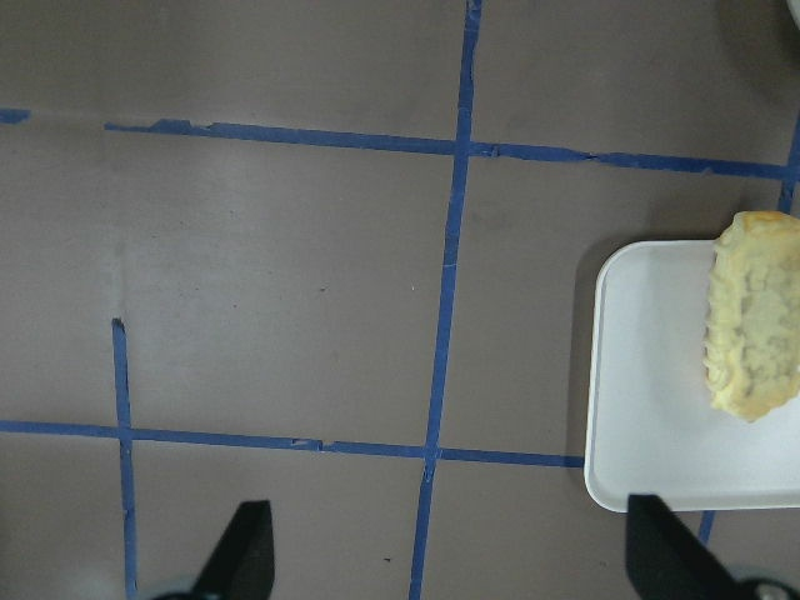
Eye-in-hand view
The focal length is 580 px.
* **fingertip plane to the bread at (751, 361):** 0.25 metres
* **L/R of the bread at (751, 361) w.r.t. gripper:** Right
